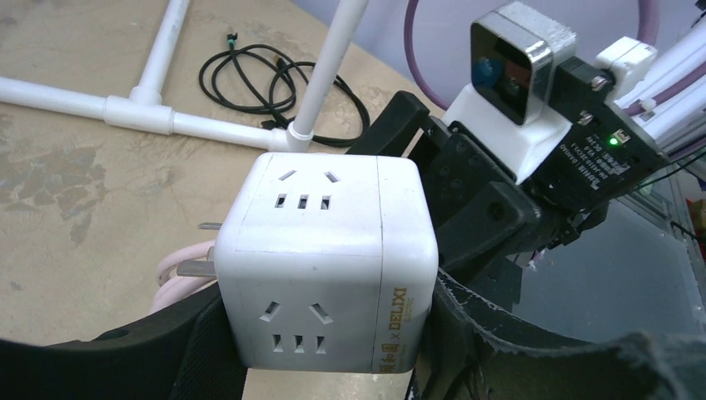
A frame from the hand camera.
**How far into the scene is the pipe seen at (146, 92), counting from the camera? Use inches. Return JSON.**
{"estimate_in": 16.4}

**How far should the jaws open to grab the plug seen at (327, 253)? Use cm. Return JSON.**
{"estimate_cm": 5.6}

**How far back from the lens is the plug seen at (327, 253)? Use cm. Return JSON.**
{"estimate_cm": 8.8}

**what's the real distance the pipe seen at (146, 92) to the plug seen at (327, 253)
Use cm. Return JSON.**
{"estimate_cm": 43.3}

